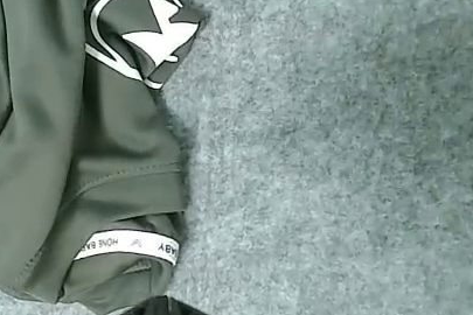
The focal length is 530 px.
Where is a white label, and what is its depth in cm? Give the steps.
Location: (140, 243)
Edge pixels: (85, 244), (178, 248)
Apparent size = sqrt((178 - 85)^2 + (248 - 244)^2) = 93 px
Actual size: about 4.4 cm
Distance = focal length * actual size / apparent size = 530 * 4.4 / 93 = 25.1 cm
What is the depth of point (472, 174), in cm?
23.1
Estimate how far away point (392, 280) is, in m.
0.240
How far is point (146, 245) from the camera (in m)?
0.232
